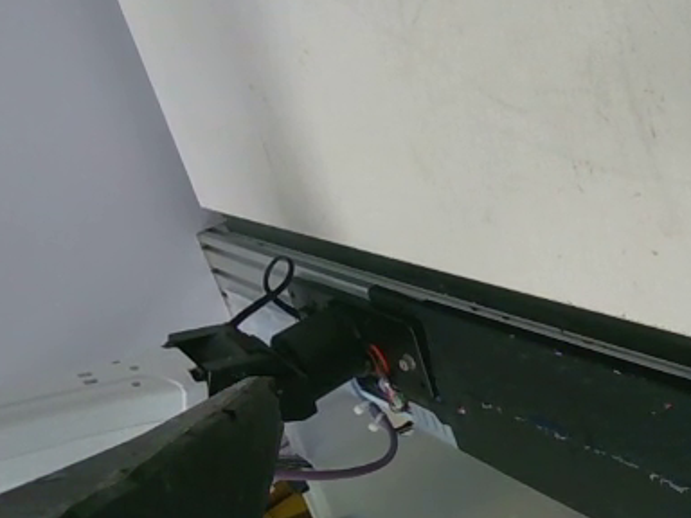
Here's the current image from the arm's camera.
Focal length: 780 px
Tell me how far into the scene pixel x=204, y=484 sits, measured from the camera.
11.7 centimetres
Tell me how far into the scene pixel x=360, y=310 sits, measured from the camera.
62.8 centimetres
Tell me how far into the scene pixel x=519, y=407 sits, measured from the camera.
49.7 centimetres
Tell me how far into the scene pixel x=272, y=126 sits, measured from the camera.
62.8 centimetres
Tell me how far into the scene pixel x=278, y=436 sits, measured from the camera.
15.1 centimetres
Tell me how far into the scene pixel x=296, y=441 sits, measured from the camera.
88.6 centimetres
